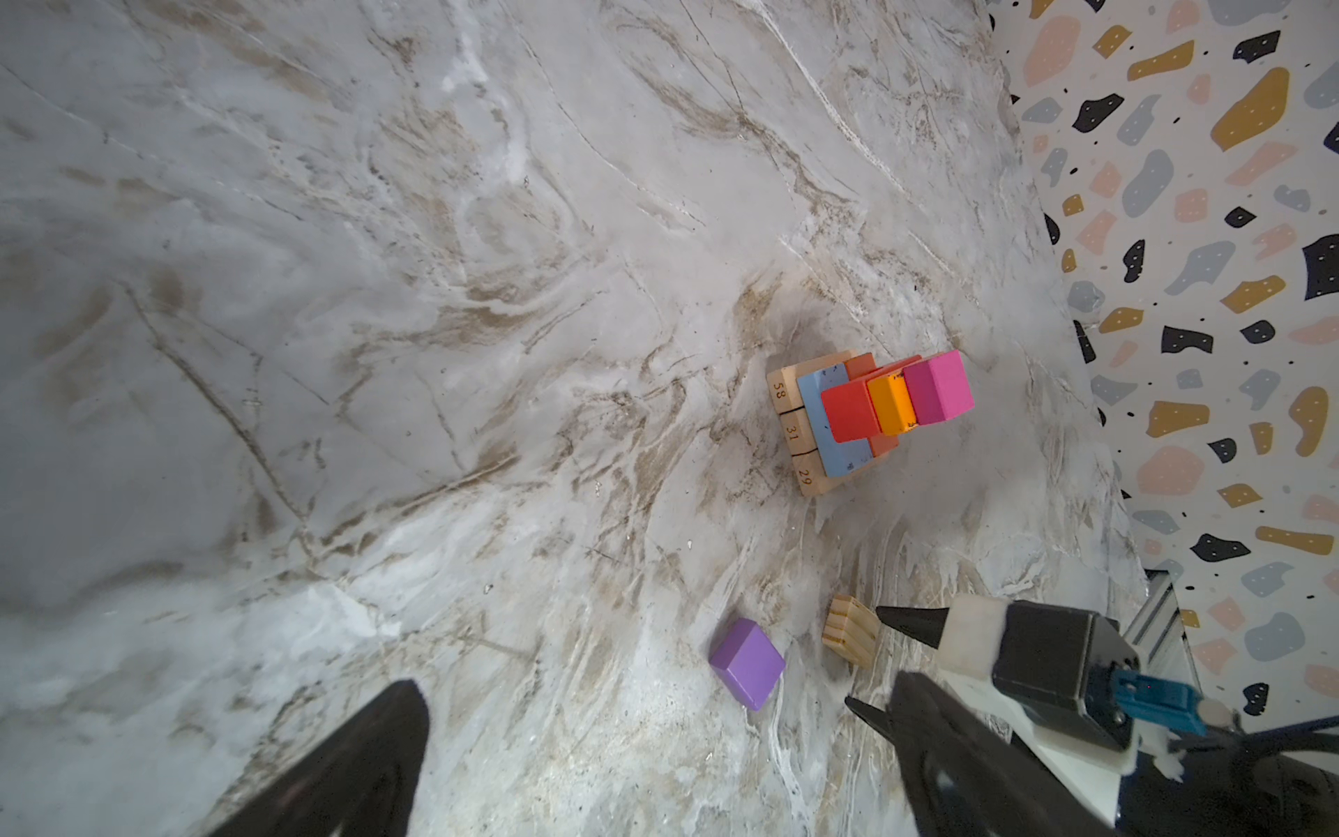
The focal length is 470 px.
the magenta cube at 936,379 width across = 0.031 m.
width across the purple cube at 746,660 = 0.035 m.
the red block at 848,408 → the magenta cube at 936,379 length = 0.046 m.
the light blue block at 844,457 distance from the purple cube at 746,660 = 0.122 m.
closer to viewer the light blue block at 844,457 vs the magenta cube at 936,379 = The magenta cube.
